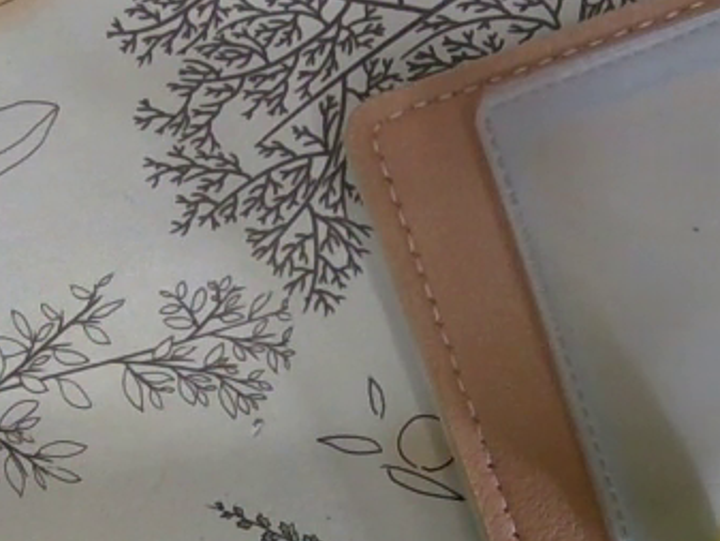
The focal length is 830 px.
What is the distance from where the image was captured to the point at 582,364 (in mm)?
105

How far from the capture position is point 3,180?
0.344 ft

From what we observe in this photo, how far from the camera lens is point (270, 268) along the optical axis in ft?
0.344

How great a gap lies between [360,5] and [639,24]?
3.4cm

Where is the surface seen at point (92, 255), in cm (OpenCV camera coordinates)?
(-3.5, -0.2, 10.5)

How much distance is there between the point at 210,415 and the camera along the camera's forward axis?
106 mm

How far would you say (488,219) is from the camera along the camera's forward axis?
0.103 meters

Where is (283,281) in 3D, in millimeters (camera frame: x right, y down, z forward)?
(-10, 1, 105)

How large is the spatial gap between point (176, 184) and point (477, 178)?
0.038m

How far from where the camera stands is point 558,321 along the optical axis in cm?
10.5

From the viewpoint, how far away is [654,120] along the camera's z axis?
0.102 metres

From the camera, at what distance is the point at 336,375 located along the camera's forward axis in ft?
0.347

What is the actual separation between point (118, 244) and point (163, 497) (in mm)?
33

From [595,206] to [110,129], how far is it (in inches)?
2.41

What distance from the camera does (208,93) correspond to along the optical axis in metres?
0.104

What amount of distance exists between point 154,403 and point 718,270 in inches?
2.81

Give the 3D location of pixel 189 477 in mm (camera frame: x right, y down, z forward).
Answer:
(-22, 27, 107)

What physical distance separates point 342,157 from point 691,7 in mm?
45
